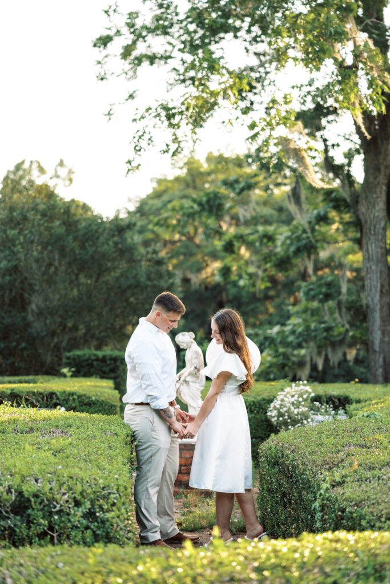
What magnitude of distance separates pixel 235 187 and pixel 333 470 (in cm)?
1137

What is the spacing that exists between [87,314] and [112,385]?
7810 mm

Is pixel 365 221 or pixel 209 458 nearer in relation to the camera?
pixel 209 458

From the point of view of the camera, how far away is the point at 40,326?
1736 centimetres

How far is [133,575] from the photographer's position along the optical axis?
216 centimetres

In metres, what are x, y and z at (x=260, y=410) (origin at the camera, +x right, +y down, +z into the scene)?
(0.94, 1.72, 8.28)

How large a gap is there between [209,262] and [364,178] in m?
15.4

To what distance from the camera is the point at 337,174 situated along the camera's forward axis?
12.8m

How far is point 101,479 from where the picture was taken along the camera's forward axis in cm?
299

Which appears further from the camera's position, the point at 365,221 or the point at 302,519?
the point at 365,221

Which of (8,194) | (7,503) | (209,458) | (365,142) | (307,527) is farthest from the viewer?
(8,194)

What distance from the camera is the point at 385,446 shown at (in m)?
4.14

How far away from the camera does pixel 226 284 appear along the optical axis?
28469 mm

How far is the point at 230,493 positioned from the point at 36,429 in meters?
1.62

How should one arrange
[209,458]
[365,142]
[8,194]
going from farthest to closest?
[8,194]
[365,142]
[209,458]

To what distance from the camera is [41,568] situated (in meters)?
2.26

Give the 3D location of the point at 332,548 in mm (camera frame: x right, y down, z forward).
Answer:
(568, 1063, 2369)

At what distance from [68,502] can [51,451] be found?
2.38 ft

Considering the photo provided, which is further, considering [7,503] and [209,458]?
[209,458]

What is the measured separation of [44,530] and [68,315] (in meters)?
15.4

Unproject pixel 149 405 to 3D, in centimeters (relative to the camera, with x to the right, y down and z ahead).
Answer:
(-35, 87, 437)

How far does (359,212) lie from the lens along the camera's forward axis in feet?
41.8

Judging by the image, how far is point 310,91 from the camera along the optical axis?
392 inches
